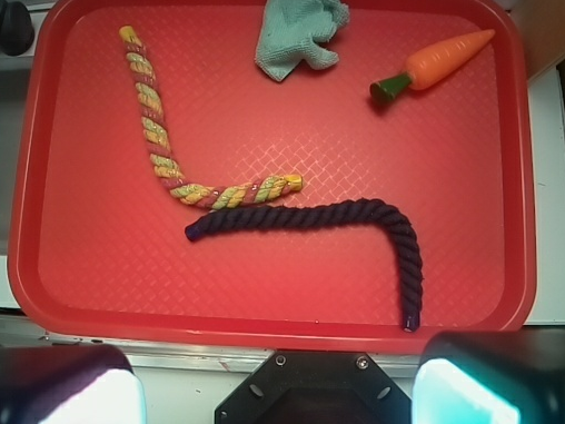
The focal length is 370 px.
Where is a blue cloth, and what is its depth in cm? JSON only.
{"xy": [301, 18], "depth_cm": 28.2}
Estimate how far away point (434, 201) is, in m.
0.286
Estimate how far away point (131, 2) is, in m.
0.315
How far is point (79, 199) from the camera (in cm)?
29.7
